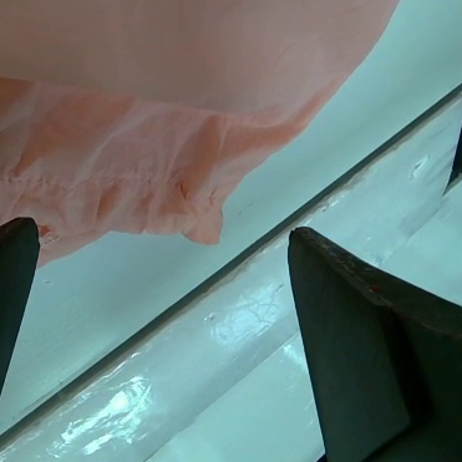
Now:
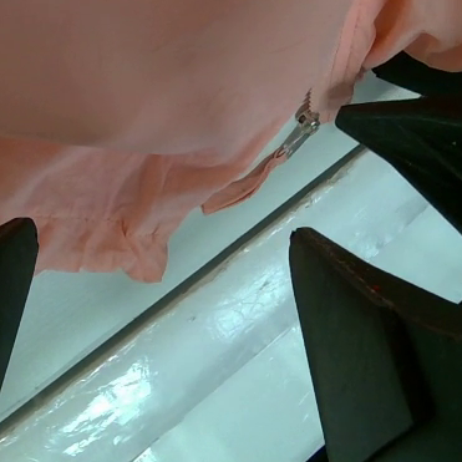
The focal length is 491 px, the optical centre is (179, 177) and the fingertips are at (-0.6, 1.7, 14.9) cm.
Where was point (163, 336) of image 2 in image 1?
[182, 335]
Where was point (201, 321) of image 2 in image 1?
[219, 321]
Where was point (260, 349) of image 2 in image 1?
[273, 350]
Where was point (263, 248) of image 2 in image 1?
[280, 250]
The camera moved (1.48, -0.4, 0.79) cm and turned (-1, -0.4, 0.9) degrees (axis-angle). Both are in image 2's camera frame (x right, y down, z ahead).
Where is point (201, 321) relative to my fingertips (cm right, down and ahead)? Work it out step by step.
Same point in image 1: (219, 321)
Lens distortion: small
Corrected for the turn = (219, 321) rotated by (1, 0.4, -0.9) degrees = (224, 311)
Shift in x = 224 - 201 = 23 px
Pixels from centre = 224 - 179 = 45 px
Depth = (focal length * move right - pixels from centre * move ahead) / shift = (491 * 1.48 - 45 * 0.79) / 23 = (726.68 - 35.55) / 23 = 691.13 / 23 = 30.0 cm
Right of the camera = (x - centre x) * depth / focal length = (201 - 179) * 30.0 / 491 = 1.3 cm
Down from the camera = (y - centre y) * depth / focal length = (321 - 177) * 30.0 / 491 = 8.8 cm
Offset = (right, down, depth) - fingertips = (1.3, 8.8, 30.0) - (-0.6, 1.7, 14.9) = (1.9, 7.1, 15.1) cm
Between the fingers? no
